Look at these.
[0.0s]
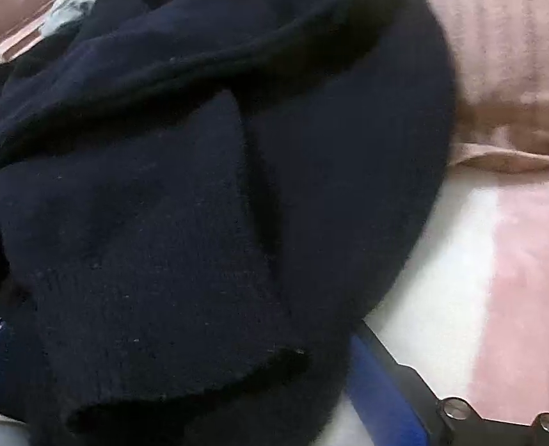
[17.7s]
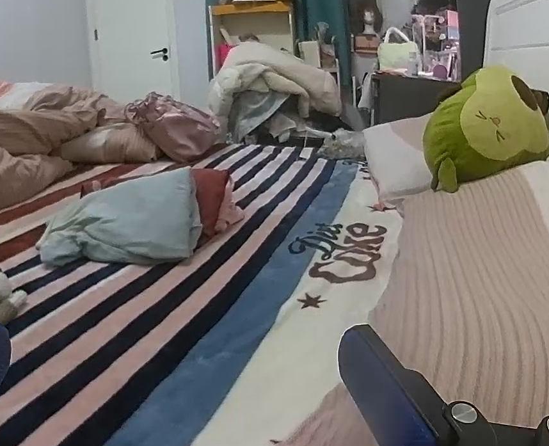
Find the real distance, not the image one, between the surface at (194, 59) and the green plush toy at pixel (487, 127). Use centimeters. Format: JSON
{"answer_cm": 299.9}
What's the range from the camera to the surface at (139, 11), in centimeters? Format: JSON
{"answer_cm": 308.6}
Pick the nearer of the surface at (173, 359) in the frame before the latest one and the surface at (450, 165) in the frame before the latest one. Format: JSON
{"answer": "surface at (173, 359) in the frame before the latest one"}
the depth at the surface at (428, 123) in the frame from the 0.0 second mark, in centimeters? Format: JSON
{"answer_cm": 13.8}
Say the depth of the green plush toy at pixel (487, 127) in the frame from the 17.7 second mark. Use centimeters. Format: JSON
{"answer_cm": 65.1}
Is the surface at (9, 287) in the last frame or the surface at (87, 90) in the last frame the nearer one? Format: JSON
{"answer": "surface at (9, 287) in the last frame"}
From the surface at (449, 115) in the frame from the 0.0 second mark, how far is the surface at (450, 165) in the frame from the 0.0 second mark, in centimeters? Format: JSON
{"answer_cm": 1.9}
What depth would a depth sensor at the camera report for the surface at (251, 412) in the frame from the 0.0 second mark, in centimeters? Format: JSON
{"answer_cm": 9.5}
